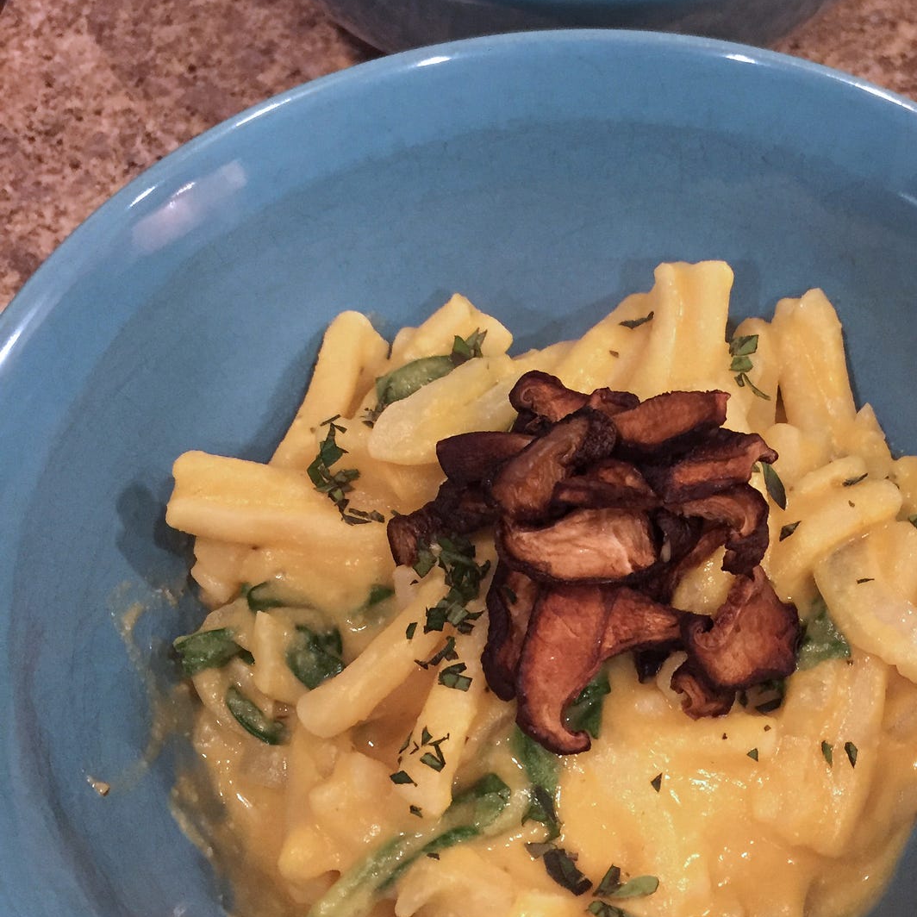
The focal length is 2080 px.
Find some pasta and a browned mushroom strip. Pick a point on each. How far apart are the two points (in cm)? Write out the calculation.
Pasta: pixel (656, 777), depth ≈ 28.6 cm
Browned mushroom strip: pixel (561, 660), depth ≈ 27.9 cm
Difference across the image ≈ 2.1 cm
Depth difference = 28.6 - 27.9 = 0.7 cm
Straight-line distance = sqrt(difference across the image^2 + depth difference^2) = sqrt(2.1^2 + 0.7^2) = 2.2 cm
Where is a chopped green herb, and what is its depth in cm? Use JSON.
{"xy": [405, 853], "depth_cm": 28.4}
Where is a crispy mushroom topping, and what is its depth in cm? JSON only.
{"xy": [609, 546], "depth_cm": 28.3}
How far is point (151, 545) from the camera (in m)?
0.315
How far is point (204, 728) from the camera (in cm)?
30.9
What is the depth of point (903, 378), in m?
0.335
